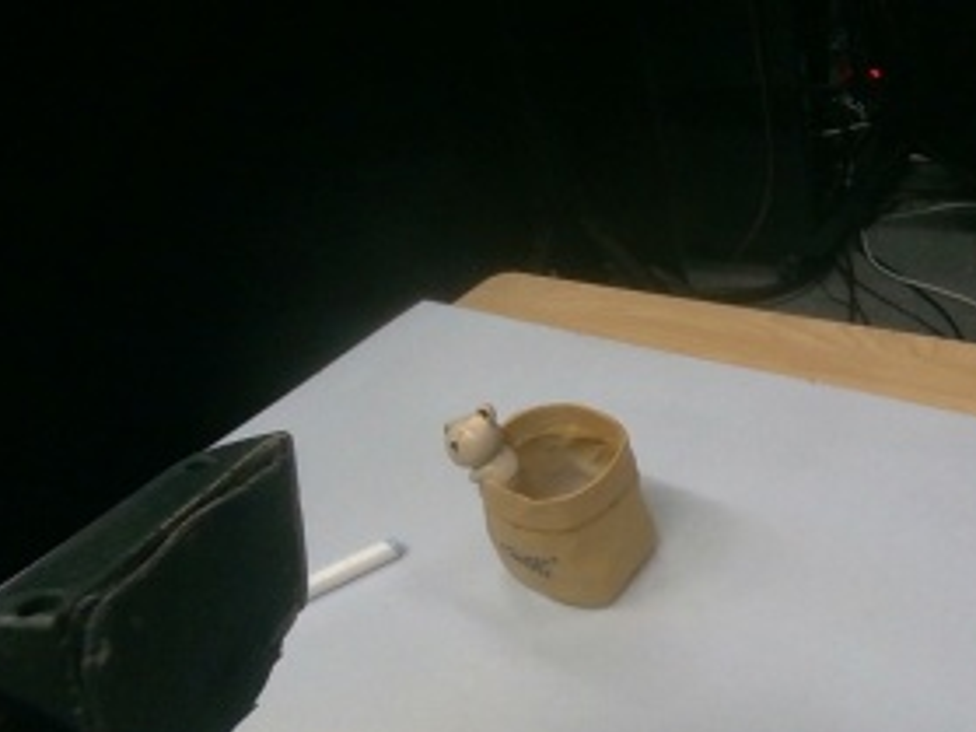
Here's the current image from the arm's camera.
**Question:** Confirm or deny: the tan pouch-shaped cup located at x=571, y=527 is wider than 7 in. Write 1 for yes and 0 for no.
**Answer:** 0

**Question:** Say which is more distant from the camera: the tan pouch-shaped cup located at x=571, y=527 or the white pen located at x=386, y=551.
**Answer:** The white pen.

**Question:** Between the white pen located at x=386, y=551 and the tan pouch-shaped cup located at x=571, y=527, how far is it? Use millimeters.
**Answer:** 145 mm.

